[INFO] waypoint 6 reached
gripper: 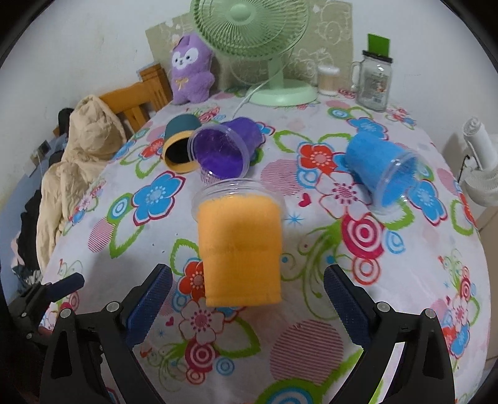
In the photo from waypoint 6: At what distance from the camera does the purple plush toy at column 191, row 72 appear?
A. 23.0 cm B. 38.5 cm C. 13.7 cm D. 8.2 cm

B. 38.5 cm

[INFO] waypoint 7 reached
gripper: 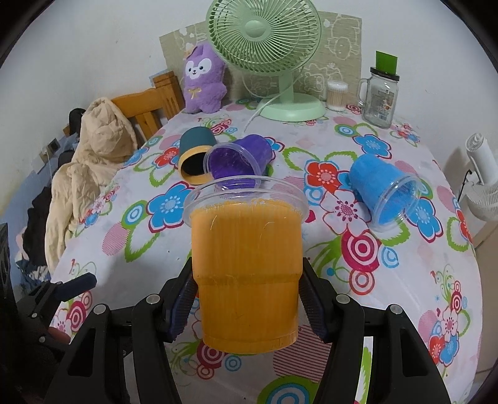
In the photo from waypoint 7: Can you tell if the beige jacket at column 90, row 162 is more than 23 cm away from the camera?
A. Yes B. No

A. Yes

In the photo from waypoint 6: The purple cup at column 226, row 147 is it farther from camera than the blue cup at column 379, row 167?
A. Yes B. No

A. Yes

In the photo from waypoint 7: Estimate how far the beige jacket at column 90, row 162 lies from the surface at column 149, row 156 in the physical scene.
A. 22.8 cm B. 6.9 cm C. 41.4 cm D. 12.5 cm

C. 41.4 cm

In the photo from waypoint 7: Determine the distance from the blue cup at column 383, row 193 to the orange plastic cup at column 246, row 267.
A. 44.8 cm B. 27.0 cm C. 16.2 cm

C. 16.2 cm

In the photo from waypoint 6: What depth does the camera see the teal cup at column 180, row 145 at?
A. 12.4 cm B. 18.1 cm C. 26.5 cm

C. 26.5 cm

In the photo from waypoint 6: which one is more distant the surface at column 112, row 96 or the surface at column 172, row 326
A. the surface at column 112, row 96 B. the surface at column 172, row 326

A. the surface at column 112, row 96

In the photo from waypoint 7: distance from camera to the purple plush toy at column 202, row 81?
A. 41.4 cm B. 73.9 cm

A. 41.4 cm

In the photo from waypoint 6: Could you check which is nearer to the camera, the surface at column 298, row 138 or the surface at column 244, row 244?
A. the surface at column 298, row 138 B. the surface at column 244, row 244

B. the surface at column 244, row 244

